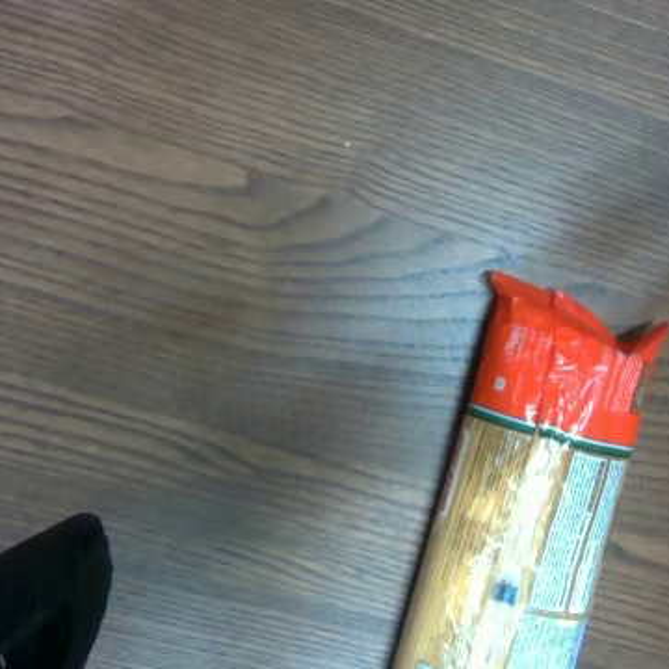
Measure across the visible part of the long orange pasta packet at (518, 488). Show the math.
Real size ≈ 7.9 cm
Opposite edges: (450, 471), (614, 513)
Size in pixels = sqrt((614 - 450)^2 + (513 - 471)^2) = 169 px
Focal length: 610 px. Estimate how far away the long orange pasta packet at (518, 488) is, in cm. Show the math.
Depth = focal length * real size / size in pixels = 610 * 7.9 / 169 = 28.5 cm
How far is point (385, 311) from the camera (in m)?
0.299
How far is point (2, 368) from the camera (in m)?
0.276
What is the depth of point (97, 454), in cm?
28.2
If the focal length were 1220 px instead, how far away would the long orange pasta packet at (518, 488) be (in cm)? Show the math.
Depth = focal length * real size / size in pixels = 1220 * 7.9 / 169 = 57.0 cm
